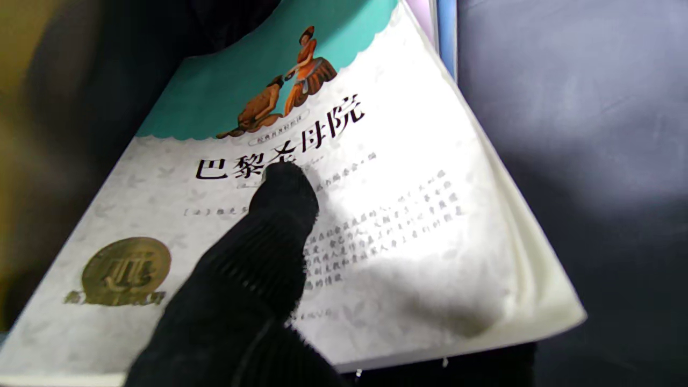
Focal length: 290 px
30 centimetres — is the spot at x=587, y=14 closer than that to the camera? Yes
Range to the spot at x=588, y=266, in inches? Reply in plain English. The camera sees the spot at x=588, y=266 at a depth of 4.3 inches.
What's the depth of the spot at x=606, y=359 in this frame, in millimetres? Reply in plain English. The spot at x=606, y=359 is at a depth of 101 millimetres.
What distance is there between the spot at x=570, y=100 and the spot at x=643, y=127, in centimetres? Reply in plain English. A straight line from the spot at x=570, y=100 to the spot at x=643, y=127 would be 2.6 centimetres long.
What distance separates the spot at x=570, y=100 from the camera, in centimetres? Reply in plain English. The spot at x=570, y=100 is at a depth of 12.1 centimetres.
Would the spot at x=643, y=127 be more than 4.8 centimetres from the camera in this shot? Yes
